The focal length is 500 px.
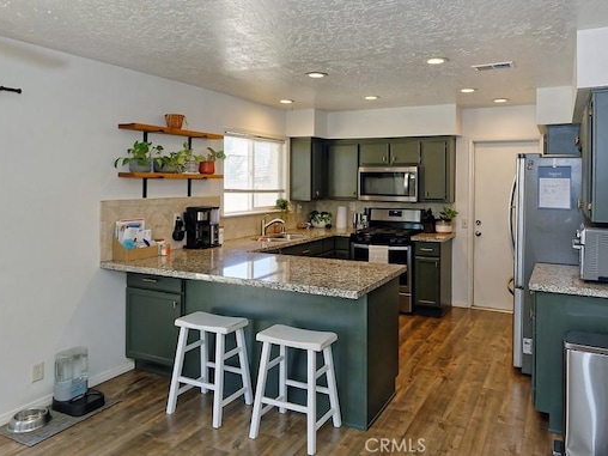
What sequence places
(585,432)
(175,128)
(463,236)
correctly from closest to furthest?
(585,432) → (175,128) → (463,236)

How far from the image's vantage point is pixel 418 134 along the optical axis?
5746 mm

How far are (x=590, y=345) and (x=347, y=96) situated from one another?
3434 mm

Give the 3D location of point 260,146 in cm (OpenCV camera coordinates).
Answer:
(-49, -93, 575)

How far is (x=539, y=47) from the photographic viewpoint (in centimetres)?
317

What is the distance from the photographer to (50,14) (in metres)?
2.74

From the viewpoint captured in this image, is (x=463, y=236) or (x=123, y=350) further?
(x=463, y=236)

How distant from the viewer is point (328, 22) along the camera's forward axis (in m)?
2.76

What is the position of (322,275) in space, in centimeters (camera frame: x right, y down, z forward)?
(12, 30, 318)

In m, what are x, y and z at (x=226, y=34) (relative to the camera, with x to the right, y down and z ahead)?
(-0.46, -1.15, 3.01)

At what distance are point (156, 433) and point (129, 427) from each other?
0.20 metres

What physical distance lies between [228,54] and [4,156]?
154cm

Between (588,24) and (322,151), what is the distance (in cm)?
389

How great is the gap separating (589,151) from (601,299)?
849 mm

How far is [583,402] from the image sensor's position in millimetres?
2462

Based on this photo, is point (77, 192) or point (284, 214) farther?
point (284, 214)

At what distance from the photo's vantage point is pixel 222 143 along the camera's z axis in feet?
16.4

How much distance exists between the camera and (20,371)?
3308 mm

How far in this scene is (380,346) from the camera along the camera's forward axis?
315cm

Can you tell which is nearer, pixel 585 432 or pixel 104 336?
pixel 585 432

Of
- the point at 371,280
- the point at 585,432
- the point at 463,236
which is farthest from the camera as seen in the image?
the point at 463,236

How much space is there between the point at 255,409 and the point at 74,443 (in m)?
1.04

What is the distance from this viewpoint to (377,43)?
10.4 ft
